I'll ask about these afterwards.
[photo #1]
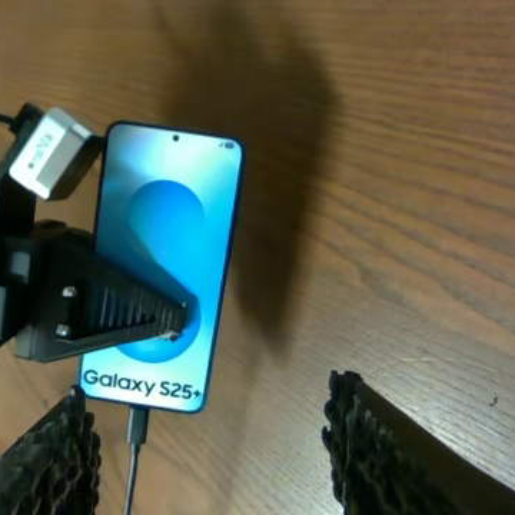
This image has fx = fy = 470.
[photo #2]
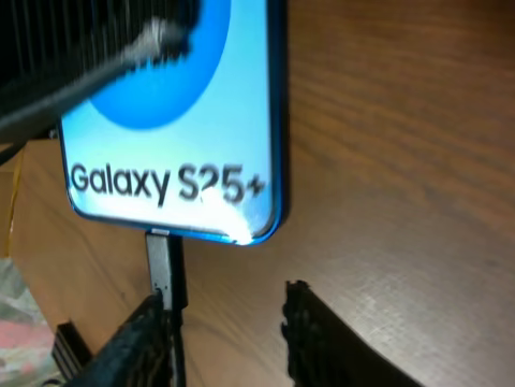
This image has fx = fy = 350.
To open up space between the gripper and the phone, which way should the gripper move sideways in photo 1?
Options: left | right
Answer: right
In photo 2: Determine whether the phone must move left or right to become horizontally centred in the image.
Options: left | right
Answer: right
